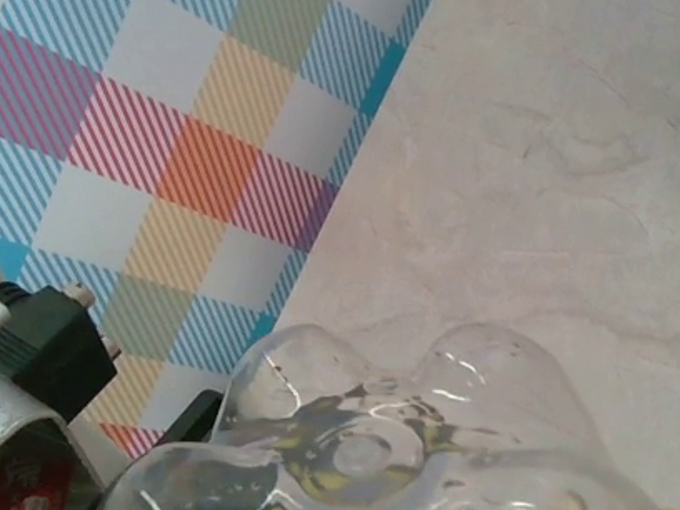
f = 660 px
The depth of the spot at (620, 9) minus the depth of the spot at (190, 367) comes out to -0.269 meters.
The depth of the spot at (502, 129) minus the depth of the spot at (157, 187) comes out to -0.121 meters.
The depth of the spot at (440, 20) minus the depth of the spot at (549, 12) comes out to 0.114 meters.
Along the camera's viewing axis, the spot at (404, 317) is 0.576 meters out.
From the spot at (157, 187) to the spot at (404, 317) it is 0.286 meters.
